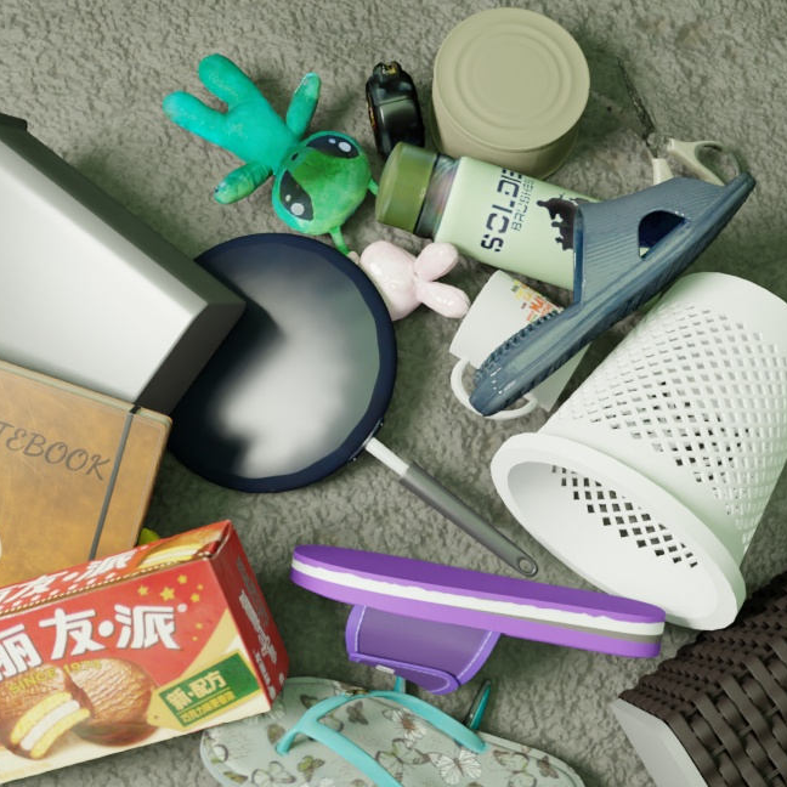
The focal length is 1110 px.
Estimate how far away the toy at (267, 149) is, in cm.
88.3
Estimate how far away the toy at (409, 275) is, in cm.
86.6
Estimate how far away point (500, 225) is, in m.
0.83
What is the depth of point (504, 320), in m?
0.82
